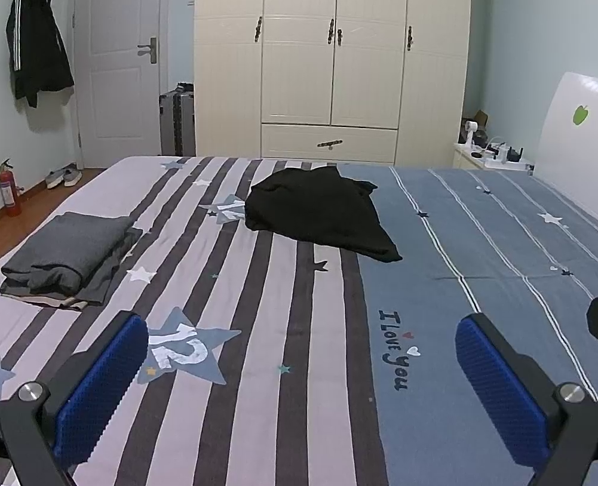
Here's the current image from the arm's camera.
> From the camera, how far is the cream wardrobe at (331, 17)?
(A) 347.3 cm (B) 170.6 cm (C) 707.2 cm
(B)
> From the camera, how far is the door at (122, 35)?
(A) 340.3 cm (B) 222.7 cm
(B)
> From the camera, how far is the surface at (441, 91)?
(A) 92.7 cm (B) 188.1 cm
(B)
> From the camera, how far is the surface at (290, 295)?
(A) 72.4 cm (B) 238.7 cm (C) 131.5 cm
(A)
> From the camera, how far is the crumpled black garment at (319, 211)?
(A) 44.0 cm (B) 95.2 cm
(B)
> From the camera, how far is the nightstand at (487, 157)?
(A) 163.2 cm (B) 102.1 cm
(A)
